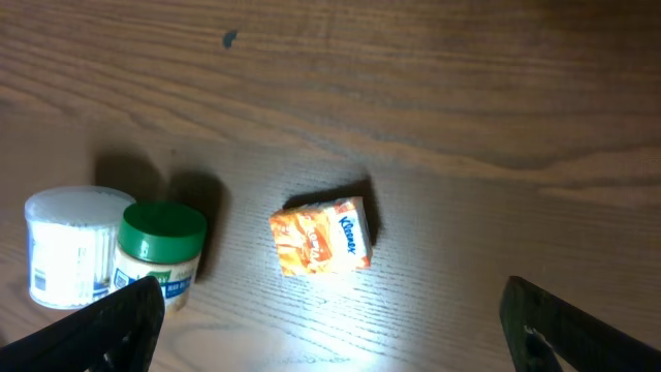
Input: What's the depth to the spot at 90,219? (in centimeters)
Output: 27.3 cm
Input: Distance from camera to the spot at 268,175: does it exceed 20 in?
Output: No
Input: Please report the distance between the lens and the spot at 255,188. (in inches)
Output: 11.5 in
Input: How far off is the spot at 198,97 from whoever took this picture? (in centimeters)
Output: 28.7 cm
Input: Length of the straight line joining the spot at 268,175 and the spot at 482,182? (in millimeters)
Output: 170 mm
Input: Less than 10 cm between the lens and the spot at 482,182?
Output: No
